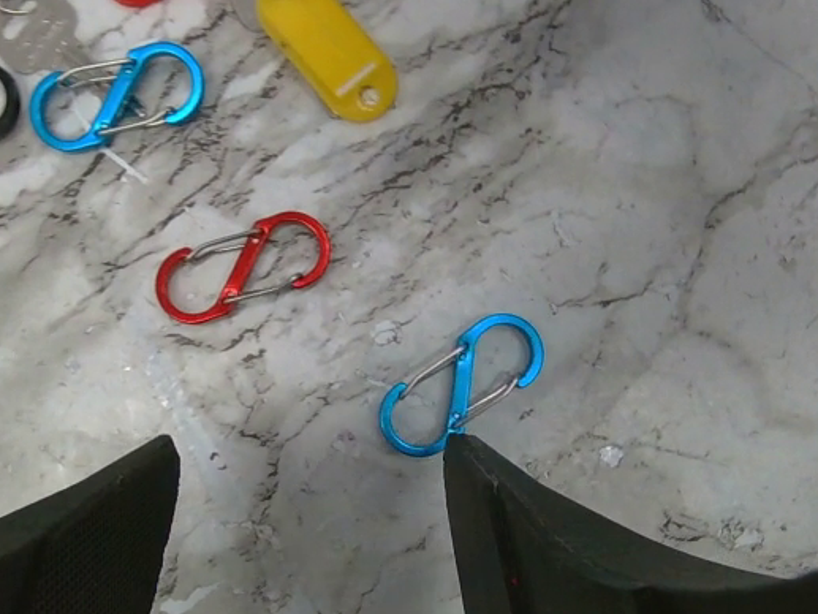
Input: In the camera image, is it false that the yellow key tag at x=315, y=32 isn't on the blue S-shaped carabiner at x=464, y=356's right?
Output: no
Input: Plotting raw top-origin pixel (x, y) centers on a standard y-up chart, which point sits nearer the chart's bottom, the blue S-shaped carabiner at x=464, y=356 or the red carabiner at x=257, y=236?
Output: the red carabiner
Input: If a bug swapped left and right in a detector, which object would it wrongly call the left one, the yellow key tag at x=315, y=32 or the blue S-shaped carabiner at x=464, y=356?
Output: the blue S-shaped carabiner
